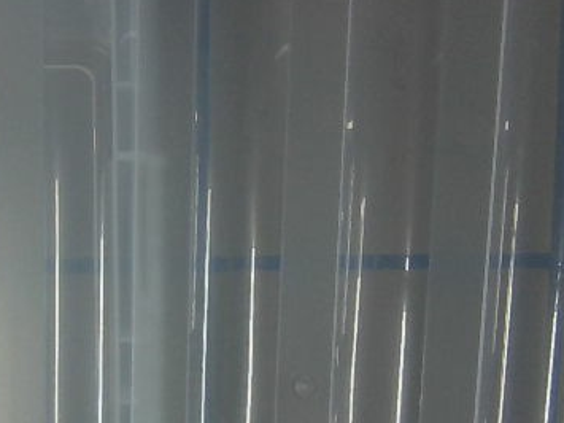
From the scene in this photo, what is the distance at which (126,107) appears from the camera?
47.3cm

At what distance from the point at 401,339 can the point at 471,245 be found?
0.254ft

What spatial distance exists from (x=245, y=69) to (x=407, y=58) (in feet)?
0.343

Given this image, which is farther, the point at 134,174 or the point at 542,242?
the point at 542,242

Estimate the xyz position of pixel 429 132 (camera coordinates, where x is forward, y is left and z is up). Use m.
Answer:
(0.498, -0.095, 0.051)

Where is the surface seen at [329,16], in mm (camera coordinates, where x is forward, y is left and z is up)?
(487, -30, 123)

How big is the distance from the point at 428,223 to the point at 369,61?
0.112 metres

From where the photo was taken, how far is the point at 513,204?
50.6 cm

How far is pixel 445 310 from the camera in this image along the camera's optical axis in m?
0.504

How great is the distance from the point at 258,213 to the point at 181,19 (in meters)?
0.132

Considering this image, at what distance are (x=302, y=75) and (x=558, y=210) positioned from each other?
0.629 feet

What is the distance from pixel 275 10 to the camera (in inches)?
19.00

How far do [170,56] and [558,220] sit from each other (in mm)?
276

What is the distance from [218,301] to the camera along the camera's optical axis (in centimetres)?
48.5

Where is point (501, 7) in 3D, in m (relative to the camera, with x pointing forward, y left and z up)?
(0.500, -0.139, 0.130)

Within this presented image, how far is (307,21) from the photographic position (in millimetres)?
485

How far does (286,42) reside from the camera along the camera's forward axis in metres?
0.484

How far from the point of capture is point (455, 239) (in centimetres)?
50.2

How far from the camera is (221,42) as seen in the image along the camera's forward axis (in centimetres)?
47.9
